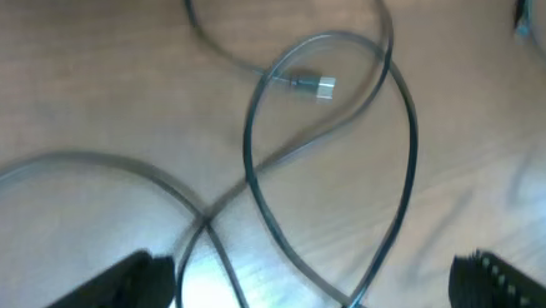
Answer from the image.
(1) Of the two, the spot at pixel (48, 229) and the spot at pixel (375, 232), which one is farther back?
Solution: spot at pixel (375, 232)
(2) please estimate depth for the spot at pixel (514, 224)
(Unit: cm)
Solution: 39.2
(3) Find the distance between the spot at pixel (514, 224) and the spot at pixel (517, 59). (Unit: cm)
Solution: 17.3
(4) Compare the depth of the spot at pixel (517, 59) and the spot at pixel (275, 167); which is closer to the camera?
Solution: spot at pixel (275, 167)
(5) Tell me the distance between the camera and the spot at pixel (78, 49). (Unit: cm)
Solution: 28.2
(6) How much is the distance from the spot at pixel (78, 49) to the spot at pixel (286, 177) in cm?
Solution: 17.2
(7) Estimate depth: the spot at pixel (286, 177). (Unit: cm)
Solution: 32.4
(8) Estimate, in the real 3D scene, the distance from the spot at pixel (275, 167) to the spot at pixel (48, 229). (Unit: cm)
Solution: 15.7
